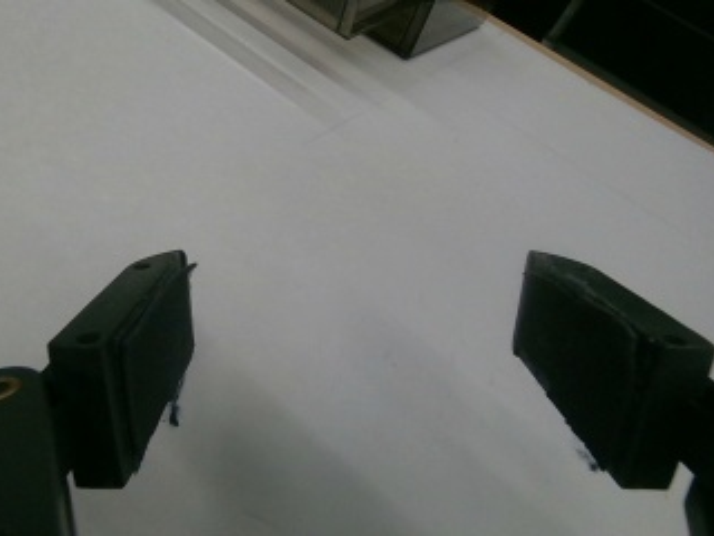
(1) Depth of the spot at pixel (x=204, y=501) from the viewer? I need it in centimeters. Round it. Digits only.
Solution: 11
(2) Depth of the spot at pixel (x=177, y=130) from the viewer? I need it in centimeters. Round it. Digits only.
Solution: 19
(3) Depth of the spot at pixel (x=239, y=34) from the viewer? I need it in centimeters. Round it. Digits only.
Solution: 25
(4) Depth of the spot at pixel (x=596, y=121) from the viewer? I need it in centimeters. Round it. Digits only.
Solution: 35
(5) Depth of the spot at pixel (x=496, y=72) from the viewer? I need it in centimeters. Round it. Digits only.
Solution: 34
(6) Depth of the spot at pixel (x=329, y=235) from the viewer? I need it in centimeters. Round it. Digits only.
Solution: 18
